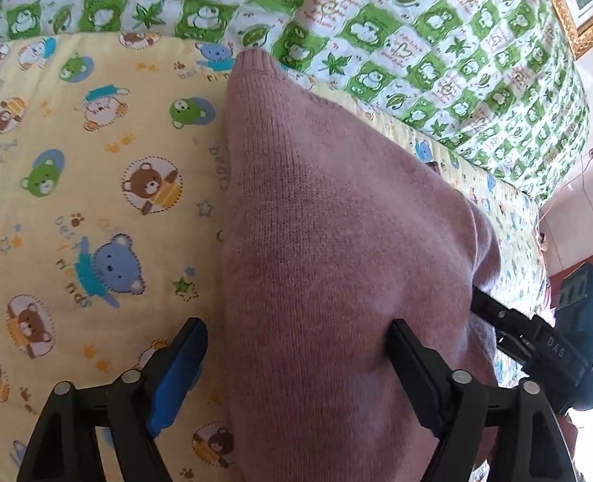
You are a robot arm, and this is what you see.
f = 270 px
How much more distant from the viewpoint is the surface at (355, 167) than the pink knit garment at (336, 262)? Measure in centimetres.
around 2.5cm
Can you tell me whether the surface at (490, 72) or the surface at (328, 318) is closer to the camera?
the surface at (328, 318)
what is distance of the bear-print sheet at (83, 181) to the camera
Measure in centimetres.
around 10.1cm
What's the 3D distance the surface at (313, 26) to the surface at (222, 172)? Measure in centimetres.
around 13.7cm
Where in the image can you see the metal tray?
not in view
